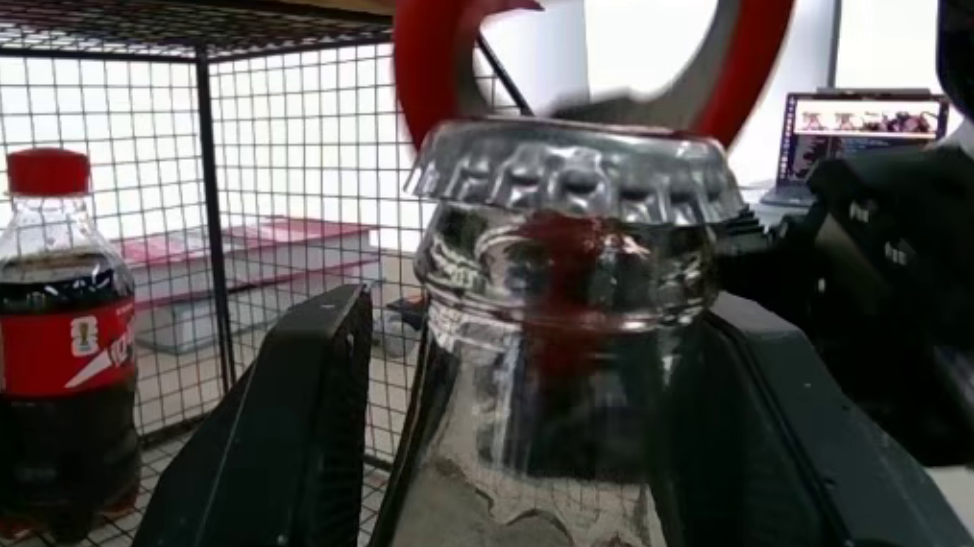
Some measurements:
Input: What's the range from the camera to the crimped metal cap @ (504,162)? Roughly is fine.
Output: Approx. 7 cm
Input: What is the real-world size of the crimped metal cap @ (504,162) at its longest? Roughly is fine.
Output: Approx. 3 cm
